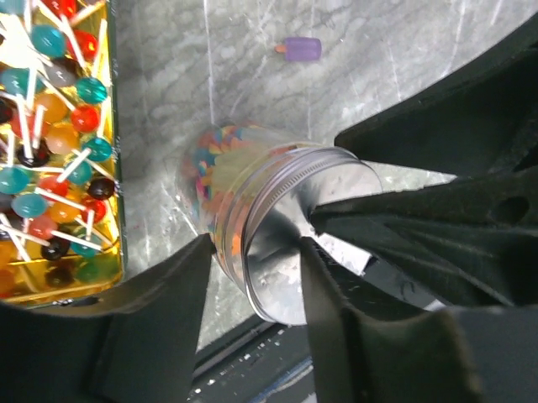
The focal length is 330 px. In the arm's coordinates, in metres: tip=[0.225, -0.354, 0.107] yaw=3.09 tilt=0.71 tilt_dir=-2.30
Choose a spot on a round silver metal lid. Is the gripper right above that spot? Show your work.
Round silver metal lid: pixel (279, 222)
Where the gripper would land: (254, 242)
Offset right in the picture ~ 0.005 m
Offset up in the picture ~ 0.013 m
Picture right, in the arm's axes = (cos(yaw), sin(yaw)) = (cos(3.09), sin(3.09)) = (-0.999, 0.052)
Picture up, in the arm's axes = (-sin(yaw), cos(yaw)) = (-0.052, -0.999)
Move = offset right * picture right + offset up * picture up = 0.005 * (-0.999, 0.052) + 0.013 * (-0.052, -0.999) = (-0.006, -0.013) m
Target = tip + move = (0.225, -0.354) + (-0.006, -0.013) = (0.219, -0.367) m
Distance to move = sqrt((-0.006)**2 + (-0.013)**2) = 0.014 m
Lined up (within 0.02 m)? 0.014 < 0.02, so yes
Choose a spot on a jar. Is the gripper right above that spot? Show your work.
Jar: pixel (250, 180)
Where the gripper would land: (254, 242)
Offset right in the picture ~ 0.002 m
Offset up in the picture ~ 0.026 m
Picture right, in the arm's axes = (cos(yaw), sin(yaw)) = (cos(3.09), sin(3.09)) = (-0.999, 0.052)
Picture up, in the arm's axes = (-sin(yaw), cos(yaw)) = (-0.052, -0.999)
Move = offset right * picture right + offset up * picture up = 0.002 * (-0.999, 0.052) + 0.026 * (-0.052, -0.999) = (-0.003, -0.026) m
Target = tip + move = (0.225, -0.354) + (-0.003, -0.026) = (0.222, -0.380) m
Distance to move = sqrt((-0.003)**2 + (-0.026)**2) = 0.026 m
Lined up (within 0.02 m)? 0.026 >= 0.02, so no
